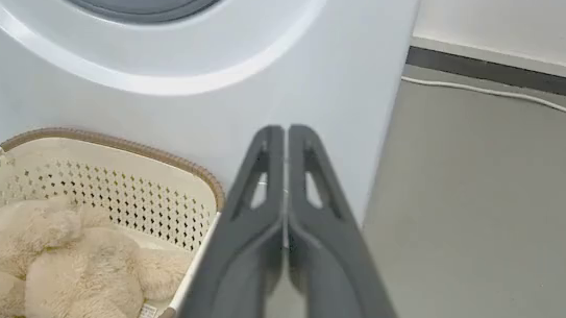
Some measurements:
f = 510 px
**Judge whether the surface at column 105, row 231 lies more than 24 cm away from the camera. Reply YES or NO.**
YES

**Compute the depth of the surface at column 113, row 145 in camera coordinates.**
63.1 cm

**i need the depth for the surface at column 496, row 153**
89.2 cm

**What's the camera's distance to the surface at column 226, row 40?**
50.7 cm

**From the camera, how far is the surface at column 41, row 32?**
57.8 cm

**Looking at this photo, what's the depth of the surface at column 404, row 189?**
82.3 cm

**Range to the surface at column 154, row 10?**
51.2 cm

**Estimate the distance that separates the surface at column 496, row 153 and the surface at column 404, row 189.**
19.6 cm

